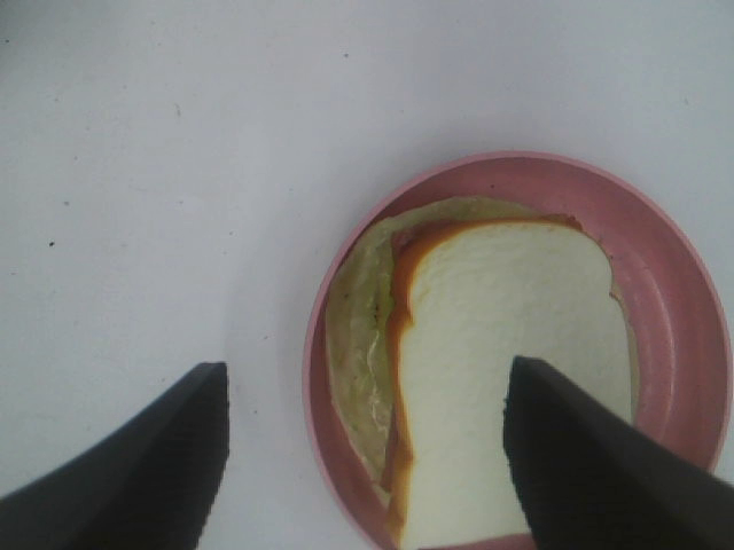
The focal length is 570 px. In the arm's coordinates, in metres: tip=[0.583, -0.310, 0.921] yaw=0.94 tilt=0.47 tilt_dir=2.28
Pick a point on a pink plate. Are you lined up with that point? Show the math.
Pink plate: at (669, 295)
Spot straight below the gripper: (322, 349)
Gap right in the image ≈ 0.177 m
Gap up in the image ≈ 0.028 m
Image right, in the arm's axes = (cos(yaw), sin(yaw)) = (cos(0.94), sin(0.94)) = (0.590, 0.808)
Image up, in the arm's axes = (-sin(yaw), cos(yaw)) = (-0.808, 0.590)
Move = gap right * image right + gap up * image up = 0.177 * (0.590, 0.808) + 0.028 * (-0.808, 0.590) = (0.082, 0.160) m
Target = tip + move = (0.583, -0.310) + (0.082, 0.160) = (0.665, -0.150) m
Distance to move = sqrt(0.082^2 + 0.160^2) = 0.180 m
Lined up (within 0.02 m)? 0.180 >= 0.02, so no
